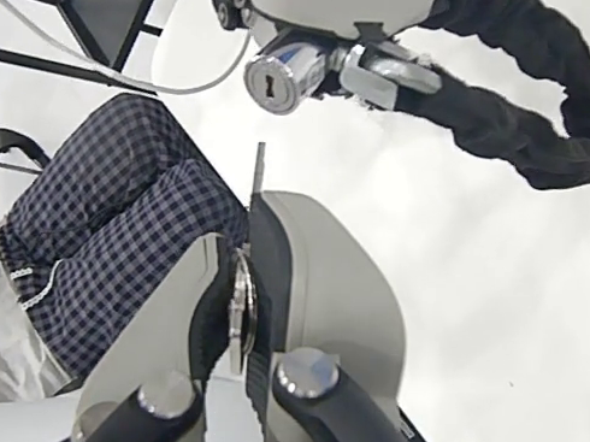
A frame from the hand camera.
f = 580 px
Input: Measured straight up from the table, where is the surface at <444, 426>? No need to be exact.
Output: 0 cm
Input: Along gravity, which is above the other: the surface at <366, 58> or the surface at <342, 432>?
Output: the surface at <342, 432>
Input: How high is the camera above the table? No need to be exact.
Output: 43 cm
